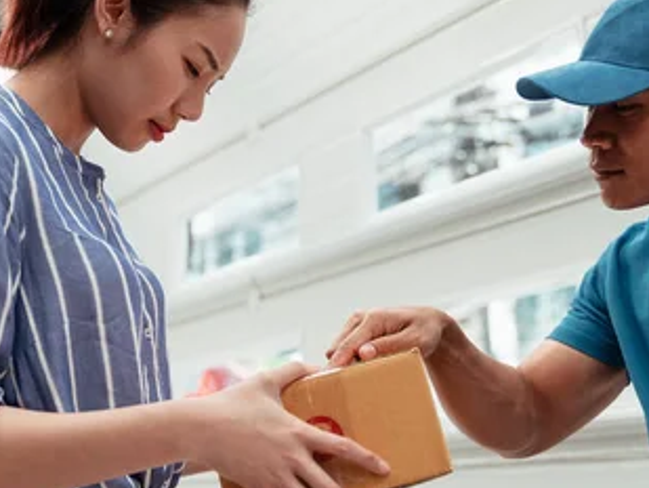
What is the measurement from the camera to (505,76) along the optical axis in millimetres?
3696

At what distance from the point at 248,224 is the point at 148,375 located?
389 cm

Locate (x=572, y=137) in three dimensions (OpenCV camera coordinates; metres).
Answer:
(0.75, -0.32, 3.37)

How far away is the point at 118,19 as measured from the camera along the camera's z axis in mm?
1307

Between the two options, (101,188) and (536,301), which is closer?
(101,188)

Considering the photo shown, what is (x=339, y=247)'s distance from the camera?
4.21 m

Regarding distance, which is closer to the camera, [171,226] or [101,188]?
[101,188]

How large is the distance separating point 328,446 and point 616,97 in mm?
732

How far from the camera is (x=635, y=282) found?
1.75 metres

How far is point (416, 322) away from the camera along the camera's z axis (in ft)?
5.68

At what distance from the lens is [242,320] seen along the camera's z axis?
4.89m

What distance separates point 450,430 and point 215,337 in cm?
169

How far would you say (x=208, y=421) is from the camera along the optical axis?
40.9 inches

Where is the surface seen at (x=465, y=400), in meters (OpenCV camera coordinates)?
(0.23, 0.25, 1.81)

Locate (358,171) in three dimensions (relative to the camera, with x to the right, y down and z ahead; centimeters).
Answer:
(13, -28, 427)

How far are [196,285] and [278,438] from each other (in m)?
4.27

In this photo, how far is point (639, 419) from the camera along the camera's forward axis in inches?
115

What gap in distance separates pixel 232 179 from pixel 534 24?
6.54 ft

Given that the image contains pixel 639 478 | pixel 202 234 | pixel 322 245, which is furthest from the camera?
pixel 202 234

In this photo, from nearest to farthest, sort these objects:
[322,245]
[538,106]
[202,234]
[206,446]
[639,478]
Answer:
[206,446]
[639,478]
[538,106]
[322,245]
[202,234]

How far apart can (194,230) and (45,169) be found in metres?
4.40

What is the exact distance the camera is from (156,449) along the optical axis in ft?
3.38

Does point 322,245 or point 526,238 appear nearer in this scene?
point 526,238
